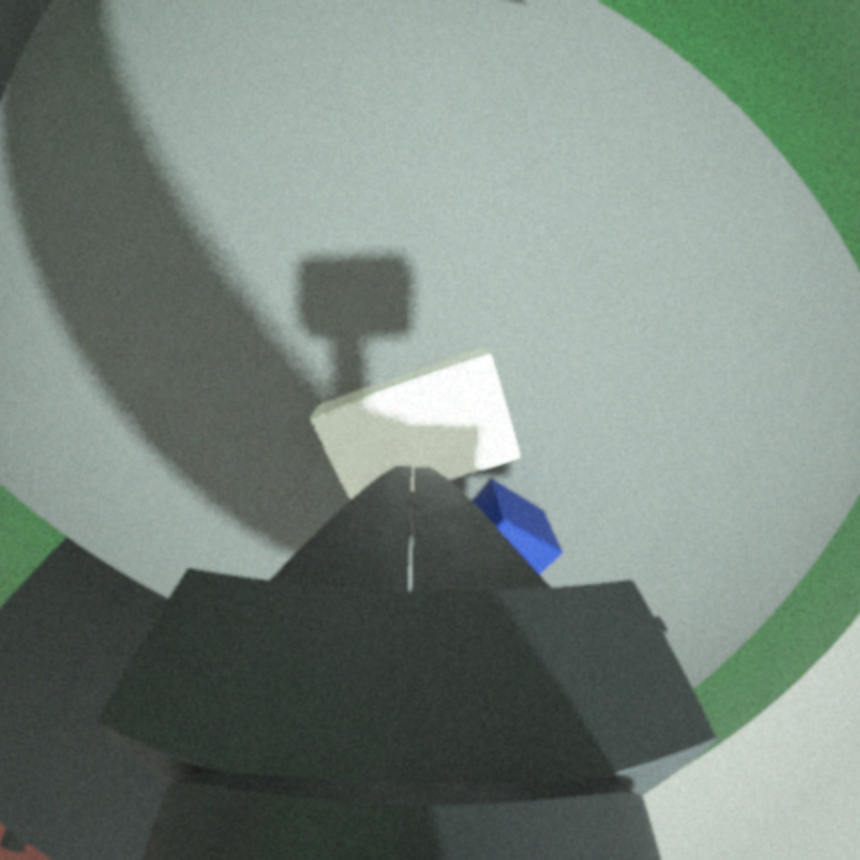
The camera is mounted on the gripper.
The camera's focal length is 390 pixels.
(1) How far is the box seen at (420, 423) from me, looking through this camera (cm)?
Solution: 18.1
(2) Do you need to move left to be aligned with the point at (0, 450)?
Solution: Yes.
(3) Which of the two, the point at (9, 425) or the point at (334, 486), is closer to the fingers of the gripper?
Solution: point at (334, 486)
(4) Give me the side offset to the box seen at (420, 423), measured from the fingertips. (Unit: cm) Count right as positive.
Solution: 0.3
